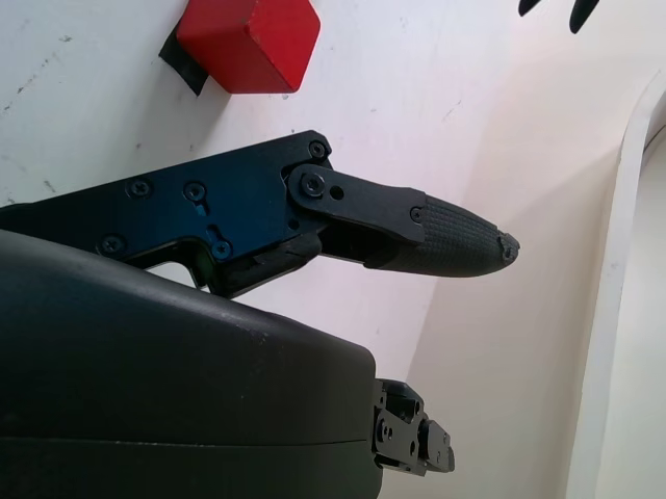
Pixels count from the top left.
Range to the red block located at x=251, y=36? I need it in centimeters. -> Around 17.8 cm.
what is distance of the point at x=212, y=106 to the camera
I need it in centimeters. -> Around 22.4 cm.
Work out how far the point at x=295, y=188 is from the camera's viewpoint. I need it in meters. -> I'd say 0.088 m.
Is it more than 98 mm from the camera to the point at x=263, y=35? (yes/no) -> Yes.
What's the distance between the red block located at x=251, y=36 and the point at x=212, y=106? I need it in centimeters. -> The distance is about 5.8 cm.
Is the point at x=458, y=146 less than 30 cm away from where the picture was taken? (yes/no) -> No.
